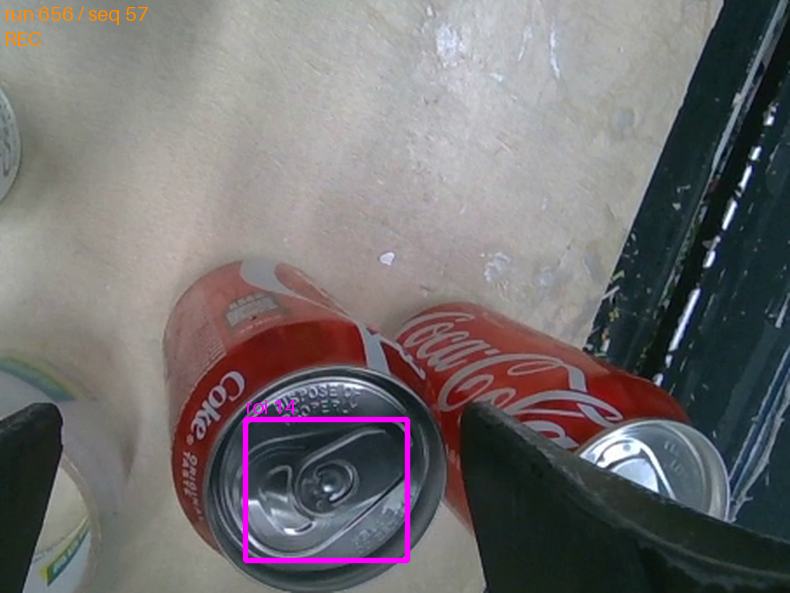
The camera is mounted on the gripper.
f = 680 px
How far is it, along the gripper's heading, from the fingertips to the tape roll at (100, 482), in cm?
2.0
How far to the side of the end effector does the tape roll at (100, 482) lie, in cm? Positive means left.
5.3
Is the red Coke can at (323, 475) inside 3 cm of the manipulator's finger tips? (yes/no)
Yes
